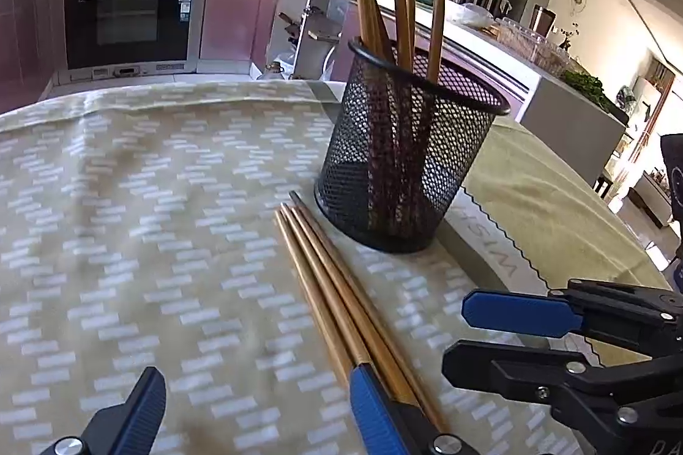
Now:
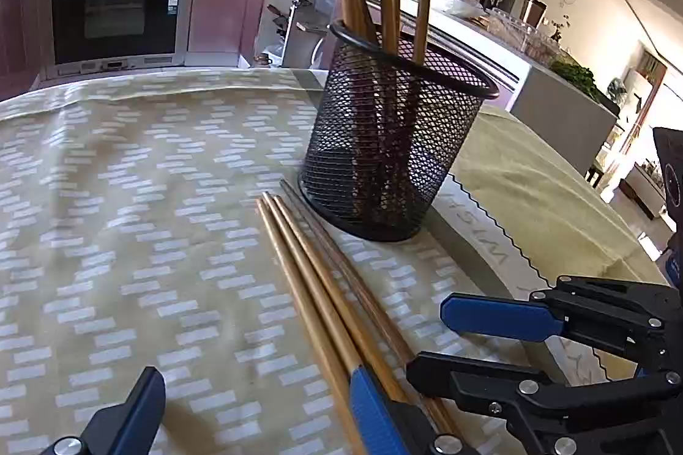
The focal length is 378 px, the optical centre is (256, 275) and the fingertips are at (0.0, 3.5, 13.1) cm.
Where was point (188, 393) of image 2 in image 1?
[210, 399]
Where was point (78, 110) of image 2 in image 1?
[98, 119]
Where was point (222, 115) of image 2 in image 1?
[240, 126]
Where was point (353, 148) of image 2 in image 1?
[369, 162]
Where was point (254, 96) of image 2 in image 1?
[271, 108]
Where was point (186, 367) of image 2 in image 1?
[209, 373]
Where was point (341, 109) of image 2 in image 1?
[358, 124]
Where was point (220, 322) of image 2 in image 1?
[241, 330]
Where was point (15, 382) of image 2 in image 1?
[39, 386]
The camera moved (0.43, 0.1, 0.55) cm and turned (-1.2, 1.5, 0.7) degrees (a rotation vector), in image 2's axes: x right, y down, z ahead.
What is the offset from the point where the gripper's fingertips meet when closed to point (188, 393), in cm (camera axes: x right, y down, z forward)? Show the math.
In image 1: (210, 399)
Lens distortion: too large to triangulate
Estimated depth ≈ 12.7 cm
Right of the camera ≈ -2.4 cm
Down from the camera ≈ 4.2 cm
Offset = (right, down, depth) − fingertips = (-2.4, 4.2, 12.7) − (0.0, 3.5, 13.1) = (-2.4, 0.7, -0.4) cm
Between the fingers? maybe
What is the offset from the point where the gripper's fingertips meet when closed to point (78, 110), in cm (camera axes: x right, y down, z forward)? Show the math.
In image 1: (98, 119)
Lens distortion: too large to triangulate
Estimated depth ≈ 21.6 cm
Right of the camera ≈ -12.0 cm
Down from the camera ≈ -11.1 cm
Offset = (right, down, depth) − fingertips = (-12.0, -11.1, 21.6) − (0.0, 3.5, 13.1) = (-12.0, -14.6, 8.5) cm
Between the fingers? no
